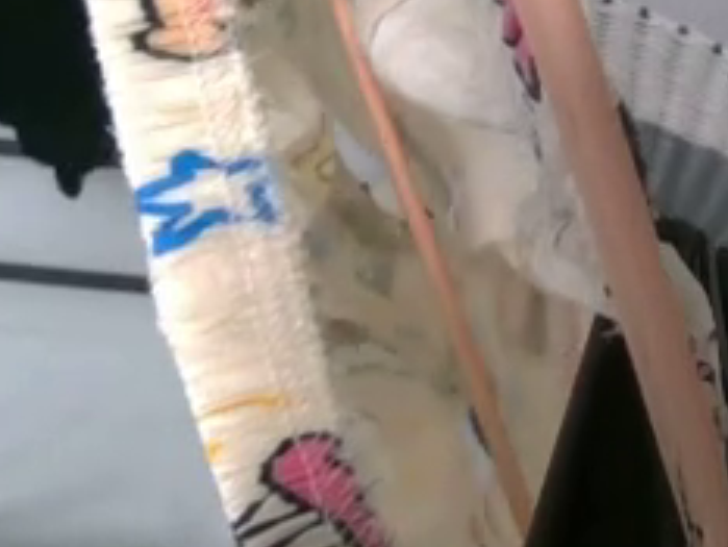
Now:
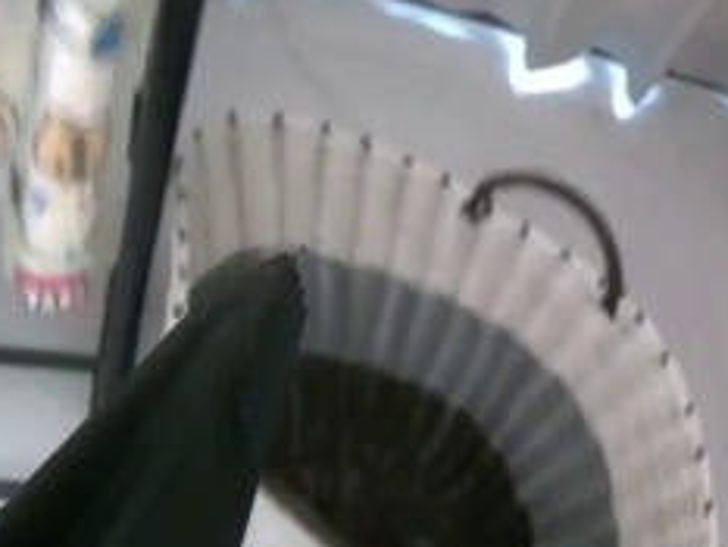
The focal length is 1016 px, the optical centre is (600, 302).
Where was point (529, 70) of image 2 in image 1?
out of view
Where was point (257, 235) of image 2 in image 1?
hidden
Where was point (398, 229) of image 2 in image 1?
[671, 89]
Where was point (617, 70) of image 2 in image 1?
out of view
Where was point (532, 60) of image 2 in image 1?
out of view
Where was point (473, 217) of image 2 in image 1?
out of view
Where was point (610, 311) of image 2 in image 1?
out of view
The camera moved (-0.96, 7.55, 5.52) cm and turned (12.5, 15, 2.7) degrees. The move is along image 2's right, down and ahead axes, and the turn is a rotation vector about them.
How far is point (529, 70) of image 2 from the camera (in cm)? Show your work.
Match in image 1: out of view, so can't triangulate
Depth by eye: about 158.2 cm
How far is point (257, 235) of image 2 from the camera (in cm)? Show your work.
Match in image 1: hidden, so can't triangulate
Depth by eye: about 87.6 cm
